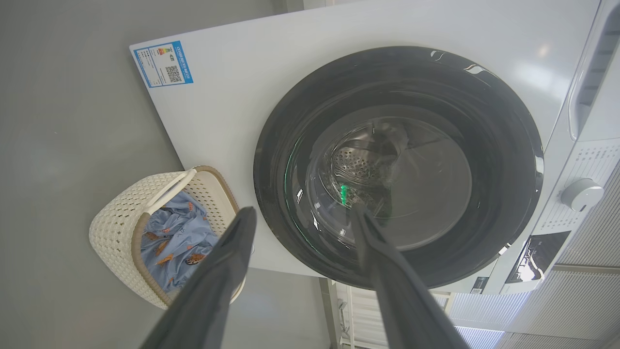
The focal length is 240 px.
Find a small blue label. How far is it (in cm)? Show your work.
Pixel: (162, 59)
Edge pixels: (158, 45), (167, 85)
Size in the image = sqrt((167 - 158)**2 + (85 - 45)**2) = 41 px
True size ~ 6.5 cm
Depth = focal length * true size / size in the image = 240 * 6.5 / 41 = 38.0 cm
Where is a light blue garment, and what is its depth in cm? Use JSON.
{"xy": [179, 238], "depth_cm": 42.9}
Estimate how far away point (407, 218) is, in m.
0.48
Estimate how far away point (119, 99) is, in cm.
41.5
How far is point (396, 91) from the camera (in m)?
0.33
